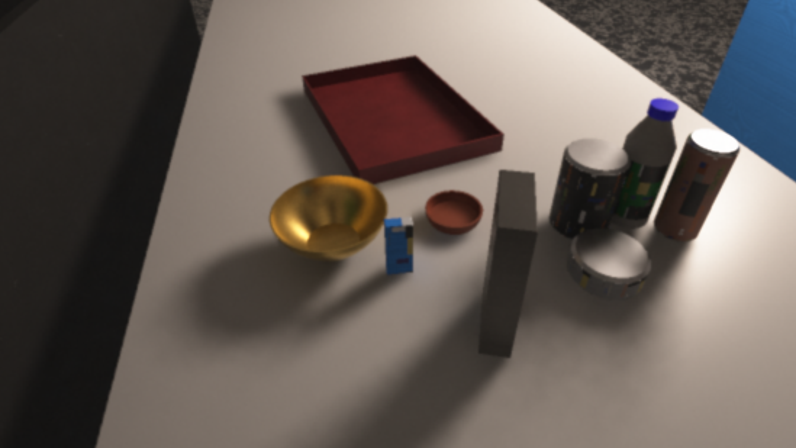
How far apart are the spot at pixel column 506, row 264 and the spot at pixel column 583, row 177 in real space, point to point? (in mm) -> 203
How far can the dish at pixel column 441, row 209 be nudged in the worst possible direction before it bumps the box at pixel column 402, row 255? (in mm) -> 61
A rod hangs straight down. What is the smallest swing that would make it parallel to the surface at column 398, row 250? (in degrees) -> 0
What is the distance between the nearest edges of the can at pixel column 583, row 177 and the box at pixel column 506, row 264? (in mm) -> 122
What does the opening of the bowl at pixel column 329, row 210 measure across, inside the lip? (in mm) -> 133
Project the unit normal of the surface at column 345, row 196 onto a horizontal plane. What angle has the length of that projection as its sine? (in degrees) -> 55
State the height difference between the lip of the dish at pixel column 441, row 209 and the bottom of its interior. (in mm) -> 14
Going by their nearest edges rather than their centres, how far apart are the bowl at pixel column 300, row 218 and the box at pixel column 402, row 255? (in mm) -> 5
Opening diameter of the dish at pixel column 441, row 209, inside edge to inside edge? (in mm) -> 69
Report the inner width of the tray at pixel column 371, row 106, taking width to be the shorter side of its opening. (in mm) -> 229
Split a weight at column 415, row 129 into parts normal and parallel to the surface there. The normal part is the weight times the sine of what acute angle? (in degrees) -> 90
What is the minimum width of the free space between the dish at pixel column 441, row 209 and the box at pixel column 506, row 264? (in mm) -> 89
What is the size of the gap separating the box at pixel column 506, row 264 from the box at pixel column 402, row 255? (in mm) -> 83
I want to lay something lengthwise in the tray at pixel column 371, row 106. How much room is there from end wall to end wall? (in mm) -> 324
